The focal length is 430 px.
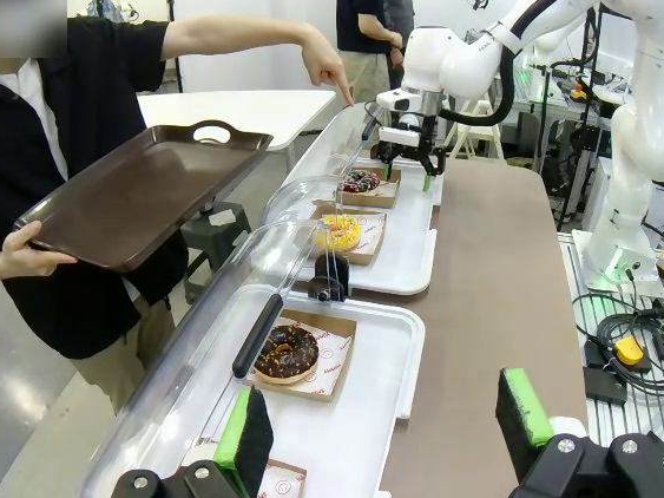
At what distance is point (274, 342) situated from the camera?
22.44 inches

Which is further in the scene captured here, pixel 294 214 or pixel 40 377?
pixel 40 377

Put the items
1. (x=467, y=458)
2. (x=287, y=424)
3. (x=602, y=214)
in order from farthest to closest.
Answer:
(x=602, y=214)
(x=287, y=424)
(x=467, y=458)

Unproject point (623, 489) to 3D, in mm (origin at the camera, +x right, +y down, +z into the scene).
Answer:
(68, 56, 72)

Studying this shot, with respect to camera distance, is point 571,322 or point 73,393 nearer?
point 571,322

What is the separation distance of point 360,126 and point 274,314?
48.1cm

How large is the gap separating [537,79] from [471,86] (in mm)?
1833

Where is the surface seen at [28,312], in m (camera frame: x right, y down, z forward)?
(-0.499, 0.099, 0.573)

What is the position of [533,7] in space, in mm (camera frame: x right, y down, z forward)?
(322, -393, 560)

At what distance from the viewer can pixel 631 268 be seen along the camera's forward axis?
2.714 feet

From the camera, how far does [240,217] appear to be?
1784mm

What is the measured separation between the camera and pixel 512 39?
1.994 ft

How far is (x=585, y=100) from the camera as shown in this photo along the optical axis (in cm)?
201.2

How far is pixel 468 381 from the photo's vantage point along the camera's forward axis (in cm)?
53.6

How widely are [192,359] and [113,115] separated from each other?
1.499 feet

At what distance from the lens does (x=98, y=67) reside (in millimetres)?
559

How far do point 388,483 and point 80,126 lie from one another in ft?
2.126

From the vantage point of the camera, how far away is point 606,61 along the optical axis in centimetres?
181.3

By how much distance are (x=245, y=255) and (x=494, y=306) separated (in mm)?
400

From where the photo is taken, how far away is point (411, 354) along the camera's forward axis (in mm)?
550

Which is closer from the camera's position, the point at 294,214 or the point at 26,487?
the point at 294,214

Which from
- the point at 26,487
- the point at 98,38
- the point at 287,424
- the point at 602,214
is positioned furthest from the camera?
the point at 26,487

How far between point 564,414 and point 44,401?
1933 millimetres
